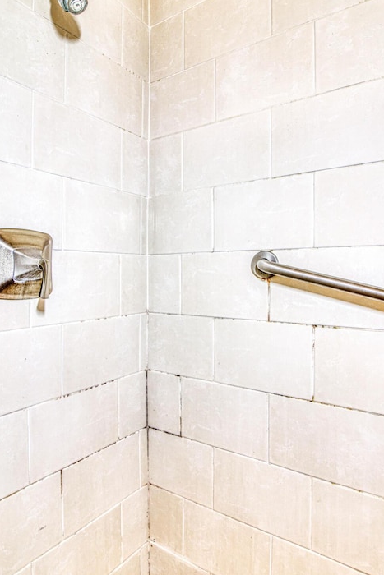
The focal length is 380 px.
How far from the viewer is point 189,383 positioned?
43.5 inches

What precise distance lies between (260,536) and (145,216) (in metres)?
0.93

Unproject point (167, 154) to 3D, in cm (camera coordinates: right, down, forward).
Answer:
(-7, -40, 113)

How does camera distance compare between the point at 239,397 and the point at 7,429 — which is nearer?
the point at 7,429

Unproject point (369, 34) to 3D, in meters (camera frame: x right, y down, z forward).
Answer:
(0.39, -0.56, 0.81)

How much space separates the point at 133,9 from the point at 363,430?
129cm

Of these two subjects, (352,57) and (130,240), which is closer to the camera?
(352,57)

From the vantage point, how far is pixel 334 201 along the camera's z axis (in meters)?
0.86

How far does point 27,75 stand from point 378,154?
798 mm

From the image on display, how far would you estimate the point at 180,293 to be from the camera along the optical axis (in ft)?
3.64

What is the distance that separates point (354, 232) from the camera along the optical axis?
0.84 m

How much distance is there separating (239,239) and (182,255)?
19cm

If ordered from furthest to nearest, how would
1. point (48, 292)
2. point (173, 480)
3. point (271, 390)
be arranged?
1. point (173, 480)
2. point (271, 390)
3. point (48, 292)

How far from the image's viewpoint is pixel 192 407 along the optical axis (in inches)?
43.4

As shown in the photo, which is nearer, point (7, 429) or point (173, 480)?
point (7, 429)

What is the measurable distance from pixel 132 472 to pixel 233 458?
0.33 meters

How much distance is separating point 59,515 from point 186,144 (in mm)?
1016

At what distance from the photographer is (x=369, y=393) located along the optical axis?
84cm

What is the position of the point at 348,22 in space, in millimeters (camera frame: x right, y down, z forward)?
(354, -601, 830)

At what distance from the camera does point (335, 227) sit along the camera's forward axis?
33.8 inches

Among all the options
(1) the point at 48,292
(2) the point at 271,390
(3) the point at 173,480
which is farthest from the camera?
(3) the point at 173,480

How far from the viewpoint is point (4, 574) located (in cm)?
84

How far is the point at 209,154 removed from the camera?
1.04 m
